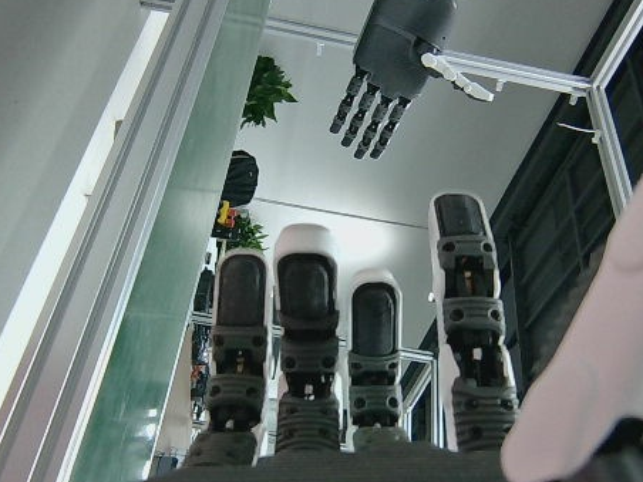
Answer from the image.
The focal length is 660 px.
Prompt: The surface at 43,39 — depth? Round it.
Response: ~0.81 metres.

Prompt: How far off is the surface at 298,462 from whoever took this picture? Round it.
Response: ~0.09 metres.

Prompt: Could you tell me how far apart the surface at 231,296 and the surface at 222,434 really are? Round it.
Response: ~0.04 metres.

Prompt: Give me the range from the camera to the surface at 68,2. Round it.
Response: ~0.87 metres.

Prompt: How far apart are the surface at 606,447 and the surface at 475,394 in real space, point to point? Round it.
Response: ~0.10 metres.

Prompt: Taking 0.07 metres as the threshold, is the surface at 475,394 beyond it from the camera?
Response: Yes.

